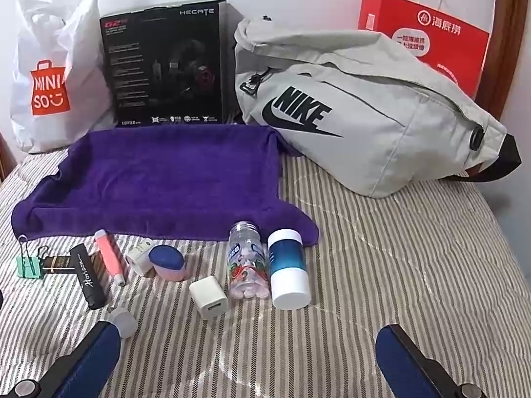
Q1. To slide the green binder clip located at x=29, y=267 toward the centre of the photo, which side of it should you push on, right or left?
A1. left

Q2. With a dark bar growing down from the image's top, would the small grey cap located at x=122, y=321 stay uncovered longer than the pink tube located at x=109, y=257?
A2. yes

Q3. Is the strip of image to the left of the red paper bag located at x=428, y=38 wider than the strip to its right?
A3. yes

